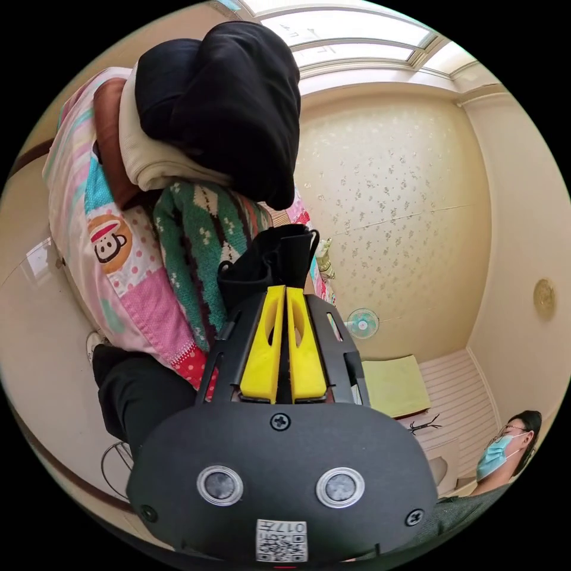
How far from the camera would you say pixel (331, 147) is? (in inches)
49.1 in

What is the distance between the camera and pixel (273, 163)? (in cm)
17.5 cm

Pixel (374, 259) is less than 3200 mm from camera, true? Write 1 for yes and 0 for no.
1

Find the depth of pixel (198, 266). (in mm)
178 mm

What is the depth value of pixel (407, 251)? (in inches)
63.1 in

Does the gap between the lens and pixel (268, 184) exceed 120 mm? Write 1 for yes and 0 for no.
1

